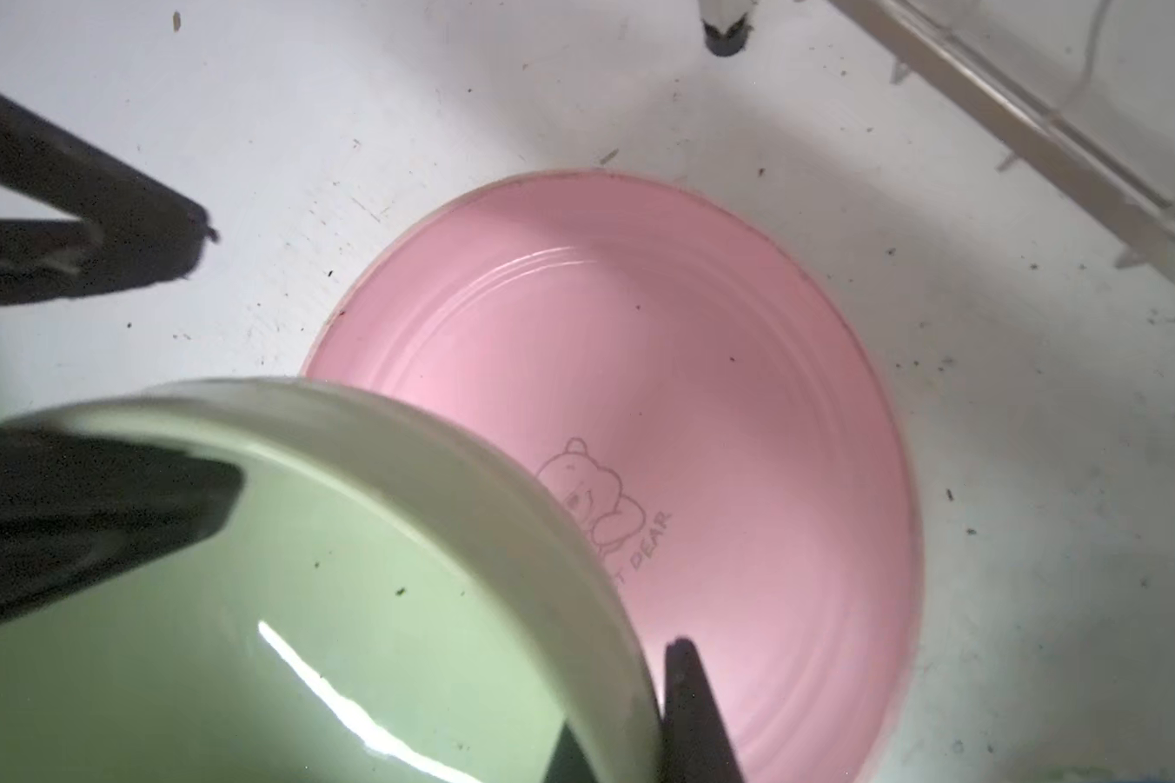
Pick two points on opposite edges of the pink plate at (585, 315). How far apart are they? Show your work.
Actual size ≈ 18.1 cm
Edge pixels: (442, 209), (906, 678)
Size in pixels = sqrt((906 - 442)^2 + (678 - 209)^2) = 660 px
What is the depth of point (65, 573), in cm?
7.0
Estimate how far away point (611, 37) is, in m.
0.23
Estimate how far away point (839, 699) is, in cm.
15.6
